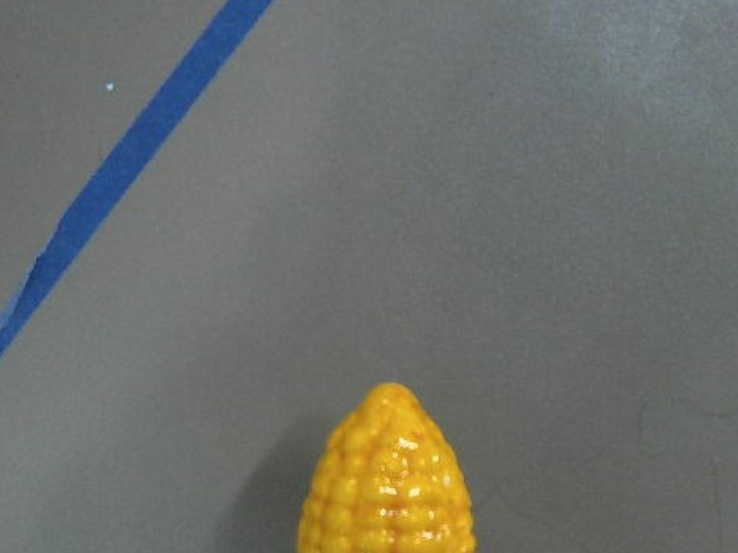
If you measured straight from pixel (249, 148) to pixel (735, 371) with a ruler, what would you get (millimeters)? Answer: Close to 148 mm.
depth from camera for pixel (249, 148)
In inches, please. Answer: I'd estimate 7.9 in.
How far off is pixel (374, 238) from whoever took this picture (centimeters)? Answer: Close to 20.3 cm.
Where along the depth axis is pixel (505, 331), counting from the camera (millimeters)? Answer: Looks like 205 mm.
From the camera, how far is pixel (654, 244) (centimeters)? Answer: I'd say 20.6 cm.
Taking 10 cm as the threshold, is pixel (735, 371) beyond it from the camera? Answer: Yes.
